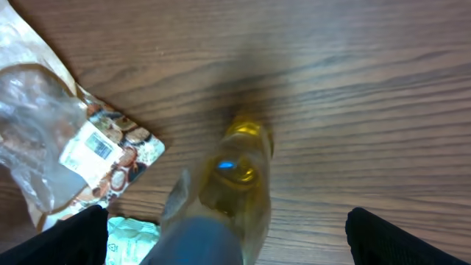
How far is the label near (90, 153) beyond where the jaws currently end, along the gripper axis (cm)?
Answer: 10.5 centimeters
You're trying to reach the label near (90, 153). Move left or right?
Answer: Left
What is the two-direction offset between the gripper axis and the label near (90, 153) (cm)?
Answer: Left 12.3 centimeters and down 3.1 centimeters
